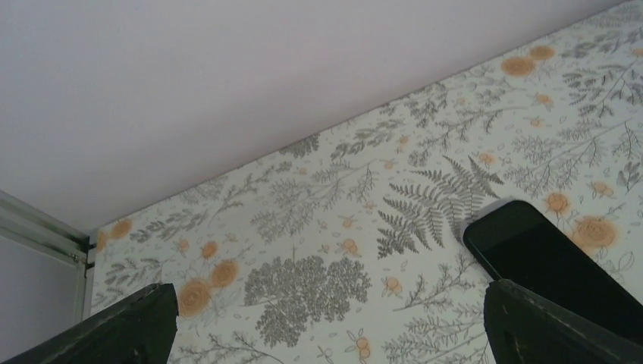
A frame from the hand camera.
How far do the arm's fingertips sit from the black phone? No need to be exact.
27 cm
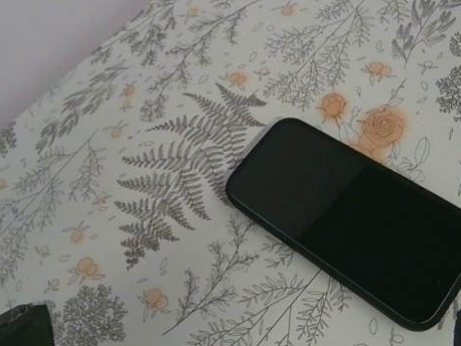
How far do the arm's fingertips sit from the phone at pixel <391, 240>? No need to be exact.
18 cm
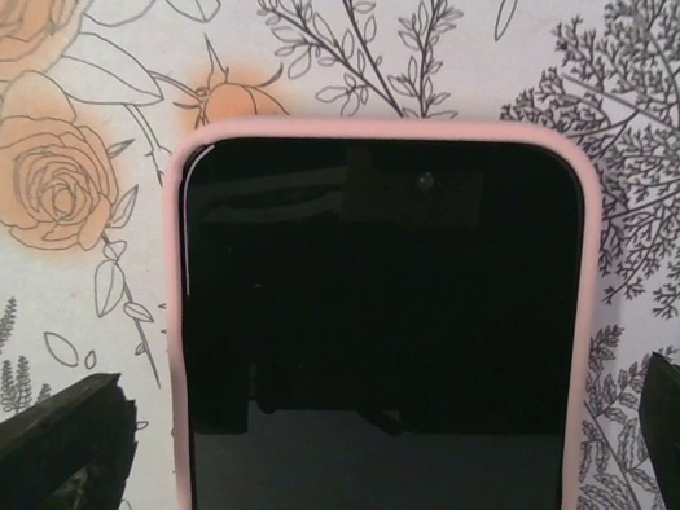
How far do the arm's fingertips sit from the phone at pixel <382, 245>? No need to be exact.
3 cm
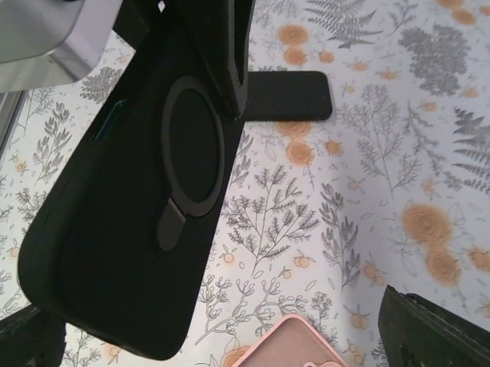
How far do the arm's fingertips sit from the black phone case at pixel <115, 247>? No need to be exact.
4 cm
